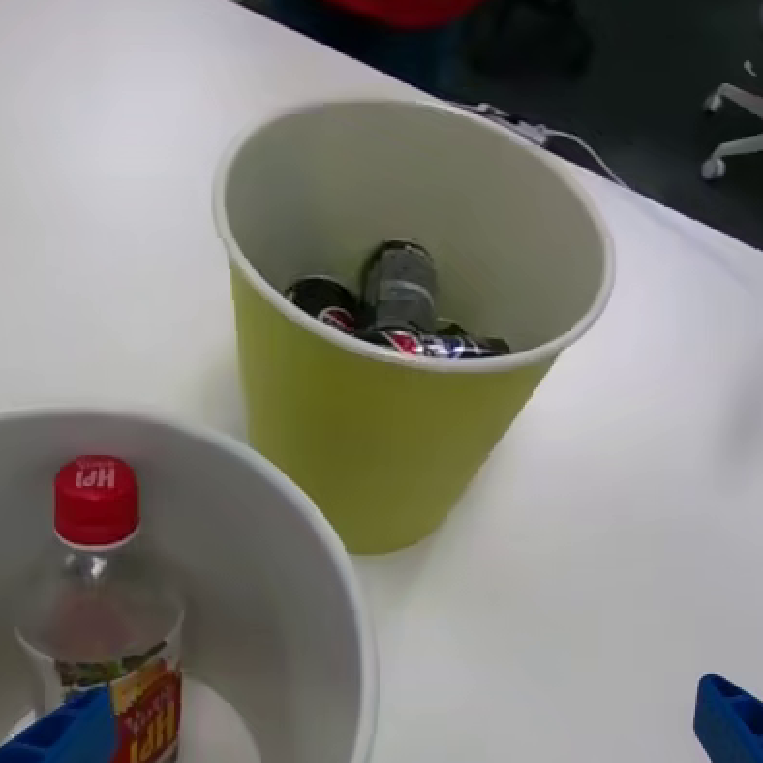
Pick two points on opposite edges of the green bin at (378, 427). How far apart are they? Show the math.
Real span ≈ 18.8 cm
Edges: (219, 181), (520, 409)
Span in the image = √((520 − 219)² + (409 − 181)²) = 378 px
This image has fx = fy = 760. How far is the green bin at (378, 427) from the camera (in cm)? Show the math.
Depth = focal length × real span / span in the image = 760 × 18.8 / 378 = 37.8 cm
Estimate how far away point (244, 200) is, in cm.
40.0
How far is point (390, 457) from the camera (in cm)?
40.8
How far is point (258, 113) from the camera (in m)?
0.778
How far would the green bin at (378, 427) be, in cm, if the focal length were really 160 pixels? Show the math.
Depth = focal length × real span / span in the image = 160 × 18.8 / 378 = 8.0 cm
